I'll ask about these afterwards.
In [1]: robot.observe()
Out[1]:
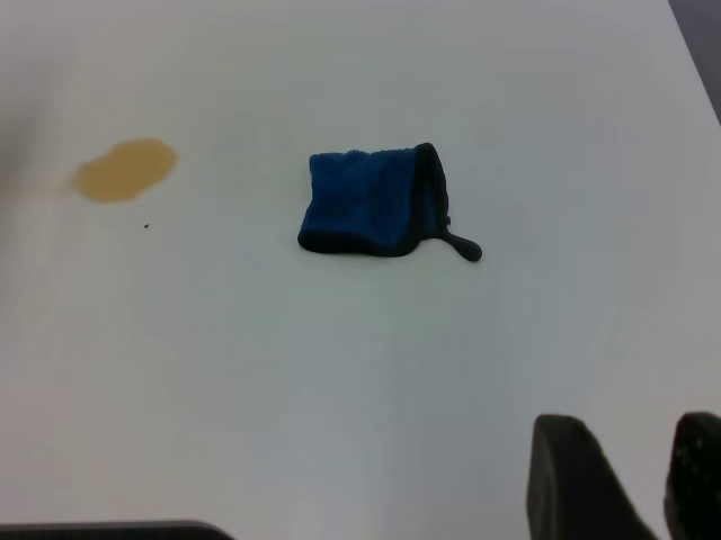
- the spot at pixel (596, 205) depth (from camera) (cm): 58.7
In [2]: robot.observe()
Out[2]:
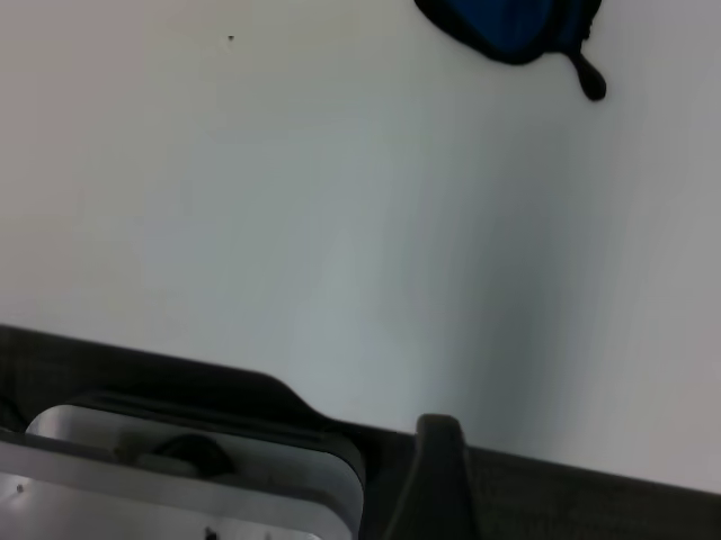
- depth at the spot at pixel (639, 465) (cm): 49.9
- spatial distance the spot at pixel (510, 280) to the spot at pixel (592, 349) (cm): 7.6
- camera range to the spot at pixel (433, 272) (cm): 49.8
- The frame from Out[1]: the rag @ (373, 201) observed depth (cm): 57.6
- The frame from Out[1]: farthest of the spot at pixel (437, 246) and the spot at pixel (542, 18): spot at pixel (542, 18)
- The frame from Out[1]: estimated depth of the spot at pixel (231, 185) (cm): 60.9
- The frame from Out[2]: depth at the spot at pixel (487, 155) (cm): 49.0
